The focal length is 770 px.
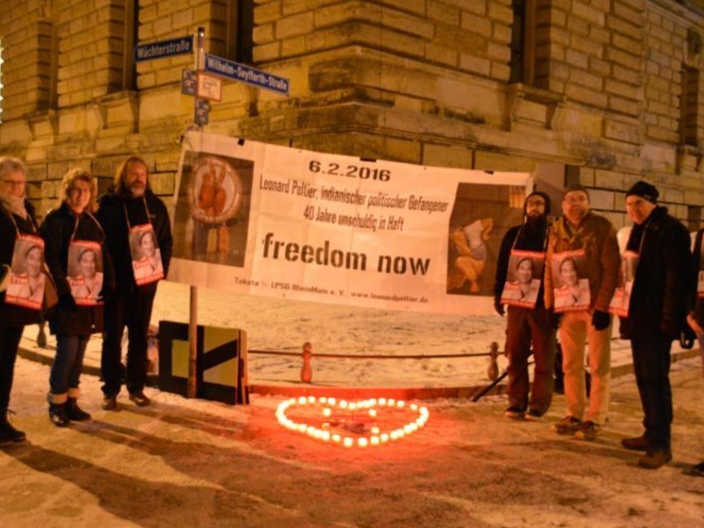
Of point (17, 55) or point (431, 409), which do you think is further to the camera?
point (17, 55)

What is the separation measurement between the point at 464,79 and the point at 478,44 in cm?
96

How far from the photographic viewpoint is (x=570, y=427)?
6.47 m

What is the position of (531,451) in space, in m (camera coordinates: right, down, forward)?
(1.38, 1.44, 5.94)

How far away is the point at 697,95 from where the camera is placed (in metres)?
25.4

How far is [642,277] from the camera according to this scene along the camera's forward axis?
223 inches

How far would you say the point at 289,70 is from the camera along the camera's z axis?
1459cm

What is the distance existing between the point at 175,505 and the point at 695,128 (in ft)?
82.4

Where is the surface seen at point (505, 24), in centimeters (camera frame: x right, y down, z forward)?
(330, -514, 1644)

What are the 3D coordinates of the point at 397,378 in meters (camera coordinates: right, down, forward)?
(0.48, 1.22, 8.18)

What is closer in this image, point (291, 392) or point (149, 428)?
point (149, 428)

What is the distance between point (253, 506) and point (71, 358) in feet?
8.18

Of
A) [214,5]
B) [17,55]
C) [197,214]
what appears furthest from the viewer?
[17,55]

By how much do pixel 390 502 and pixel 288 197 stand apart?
130 inches

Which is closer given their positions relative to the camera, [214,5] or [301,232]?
[301,232]

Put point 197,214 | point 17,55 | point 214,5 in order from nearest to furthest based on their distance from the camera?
1. point 197,214
2. point 214,5
3. point 17,55

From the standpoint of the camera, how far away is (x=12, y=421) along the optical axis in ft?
21.0

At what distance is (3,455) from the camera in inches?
217

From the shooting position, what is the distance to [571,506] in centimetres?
469

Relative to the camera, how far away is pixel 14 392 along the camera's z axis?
744cm

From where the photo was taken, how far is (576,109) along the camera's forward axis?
18.3 meters

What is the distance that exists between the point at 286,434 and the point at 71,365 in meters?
1.86

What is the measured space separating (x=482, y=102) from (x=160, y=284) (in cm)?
796
